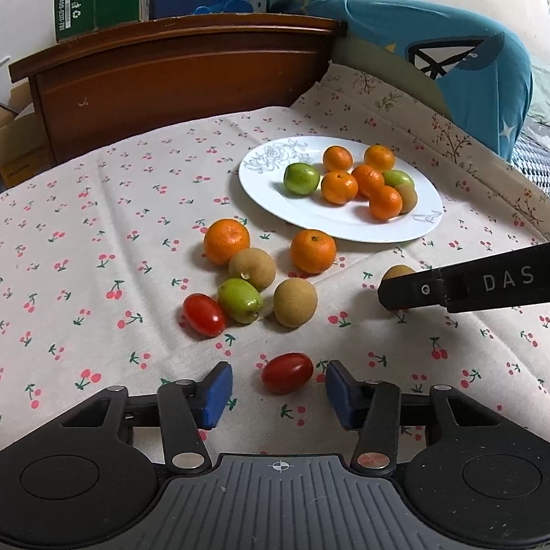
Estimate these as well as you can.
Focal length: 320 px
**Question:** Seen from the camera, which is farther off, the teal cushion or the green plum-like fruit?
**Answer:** the teal cushion

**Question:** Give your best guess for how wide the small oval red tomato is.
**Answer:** Around 2.8 centimetres across.

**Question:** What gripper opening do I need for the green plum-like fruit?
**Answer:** 2.9 centimetres or so.

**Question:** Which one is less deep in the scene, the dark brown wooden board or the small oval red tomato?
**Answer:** Pretty sure it's the small oval red tomato.

